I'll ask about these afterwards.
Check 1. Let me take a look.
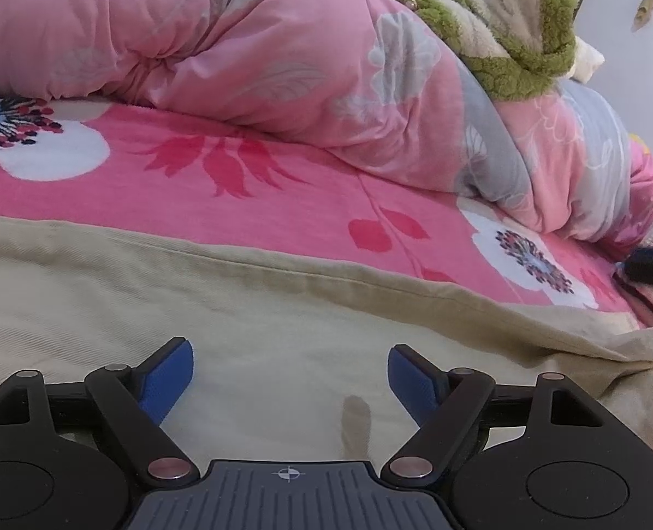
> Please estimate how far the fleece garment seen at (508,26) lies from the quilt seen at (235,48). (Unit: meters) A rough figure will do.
About 0.34 meters
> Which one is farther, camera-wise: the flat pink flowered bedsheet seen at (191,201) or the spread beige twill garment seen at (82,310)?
The flat pink flowered bedsheet
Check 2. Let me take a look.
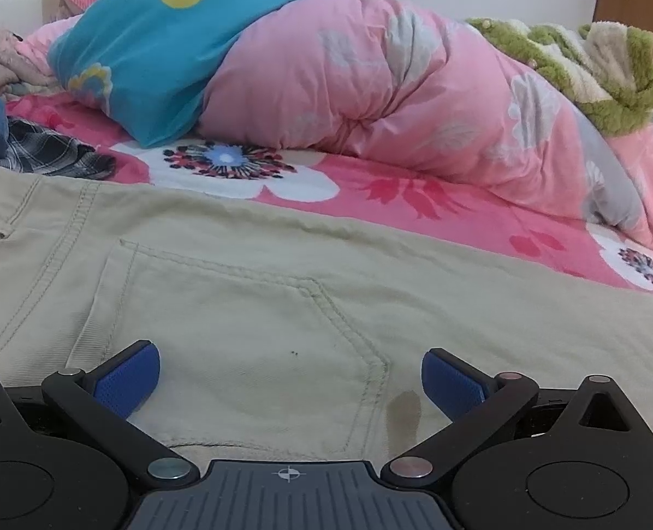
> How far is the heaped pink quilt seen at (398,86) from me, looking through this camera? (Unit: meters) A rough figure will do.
About 0.45 meters
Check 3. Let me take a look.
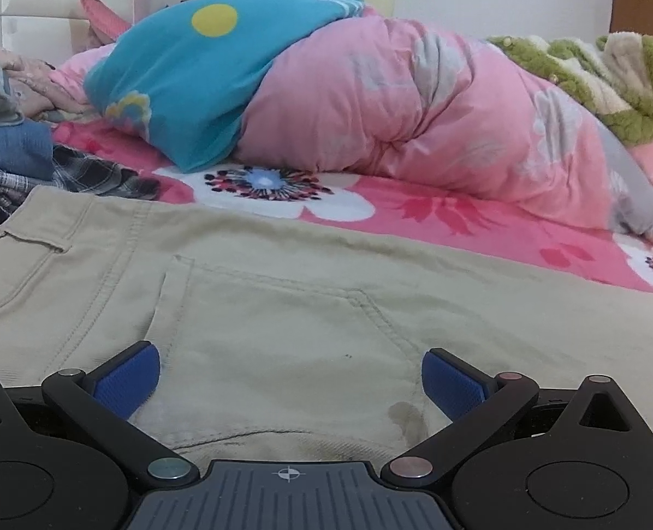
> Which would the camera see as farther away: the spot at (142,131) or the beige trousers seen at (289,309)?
The spot at (142,131)
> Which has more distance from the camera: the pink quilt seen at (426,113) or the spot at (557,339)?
The pink quilt seen at (426,113)
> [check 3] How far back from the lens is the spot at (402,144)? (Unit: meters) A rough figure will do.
About 0.49 meters
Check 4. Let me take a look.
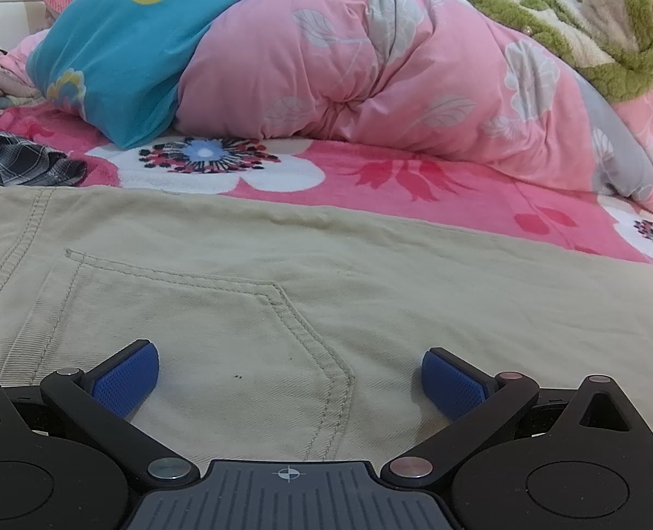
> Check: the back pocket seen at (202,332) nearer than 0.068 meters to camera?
No
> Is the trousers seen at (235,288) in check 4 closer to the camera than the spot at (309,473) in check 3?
No
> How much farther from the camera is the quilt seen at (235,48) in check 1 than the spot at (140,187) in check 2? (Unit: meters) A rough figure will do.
0.08 meters
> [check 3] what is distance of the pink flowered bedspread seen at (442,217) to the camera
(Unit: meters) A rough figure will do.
About 0.45 meters
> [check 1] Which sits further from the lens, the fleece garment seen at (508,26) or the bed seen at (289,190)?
The fleece garment
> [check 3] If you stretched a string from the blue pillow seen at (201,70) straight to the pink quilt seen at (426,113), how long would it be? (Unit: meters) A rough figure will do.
About 0.27 meters
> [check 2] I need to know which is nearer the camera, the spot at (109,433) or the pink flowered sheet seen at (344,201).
The spot at (109,433)
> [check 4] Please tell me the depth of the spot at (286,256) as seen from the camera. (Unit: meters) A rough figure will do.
About 0.21 meters
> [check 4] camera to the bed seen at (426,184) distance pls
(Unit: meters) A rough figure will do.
About 0.42 meters
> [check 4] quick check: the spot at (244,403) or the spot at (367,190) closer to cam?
The spot at (244,403)
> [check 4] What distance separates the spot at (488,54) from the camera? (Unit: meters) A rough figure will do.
About 0.41 meters
